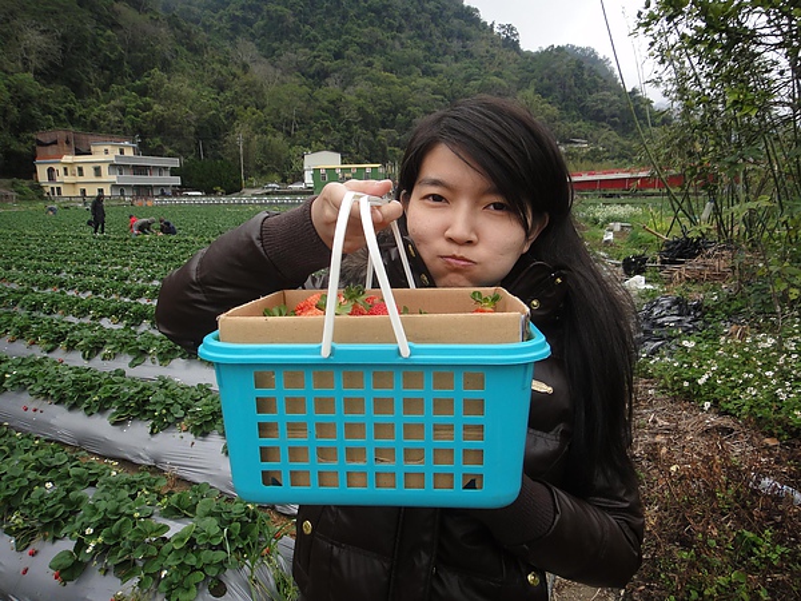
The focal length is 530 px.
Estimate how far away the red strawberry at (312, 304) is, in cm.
105.2
